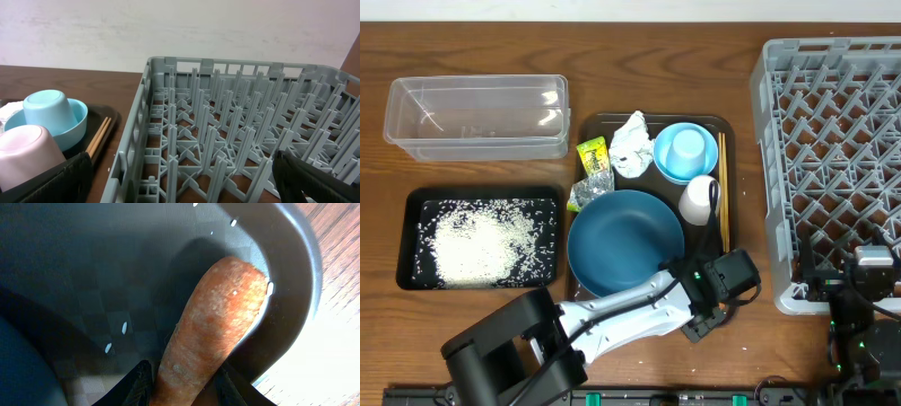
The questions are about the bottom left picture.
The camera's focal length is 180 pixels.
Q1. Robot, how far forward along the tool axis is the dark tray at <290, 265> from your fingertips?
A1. 0.8 cm

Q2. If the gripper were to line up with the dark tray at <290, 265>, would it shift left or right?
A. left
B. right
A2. B. right

